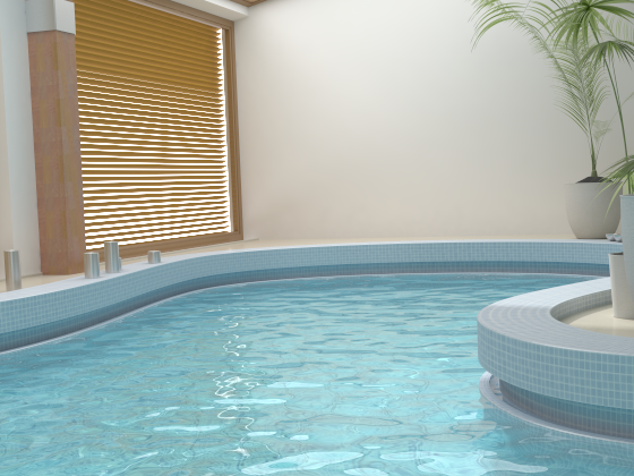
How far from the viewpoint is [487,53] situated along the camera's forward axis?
12.7 meters

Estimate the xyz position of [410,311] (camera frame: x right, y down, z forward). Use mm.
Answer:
(719, 562, 7692)

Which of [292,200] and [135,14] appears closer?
[135,14]

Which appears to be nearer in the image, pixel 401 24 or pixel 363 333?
pixel 363 333

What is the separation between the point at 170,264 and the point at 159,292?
276 mm

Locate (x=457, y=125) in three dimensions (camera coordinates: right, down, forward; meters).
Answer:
(1.82, -1.45, 12.89)

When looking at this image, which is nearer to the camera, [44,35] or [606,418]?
[606,418]

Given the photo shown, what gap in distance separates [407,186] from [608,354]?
31.4 feet

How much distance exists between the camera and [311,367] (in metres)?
5.48

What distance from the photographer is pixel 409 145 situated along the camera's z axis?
1313 centimetres

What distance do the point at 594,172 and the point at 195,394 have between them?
7704 mm

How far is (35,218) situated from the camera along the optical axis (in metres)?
9.24

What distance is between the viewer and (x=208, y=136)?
13.7 m

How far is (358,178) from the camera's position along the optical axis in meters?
13.4

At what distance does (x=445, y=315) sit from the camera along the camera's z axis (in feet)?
24.1

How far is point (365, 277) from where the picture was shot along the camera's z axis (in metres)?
10.6

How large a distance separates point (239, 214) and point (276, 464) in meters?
10.4

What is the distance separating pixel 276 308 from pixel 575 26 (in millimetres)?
3638

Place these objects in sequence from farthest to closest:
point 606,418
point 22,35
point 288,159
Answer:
point 288,159 > point 22,35 > point 606,418

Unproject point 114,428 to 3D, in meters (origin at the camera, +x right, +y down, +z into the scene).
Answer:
(-0.85, 0.81, 4.26)

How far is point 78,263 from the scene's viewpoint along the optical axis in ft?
30.7

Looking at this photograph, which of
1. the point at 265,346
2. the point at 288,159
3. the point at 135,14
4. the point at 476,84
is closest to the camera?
the point at 265,346

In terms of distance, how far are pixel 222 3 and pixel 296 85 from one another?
146 cm
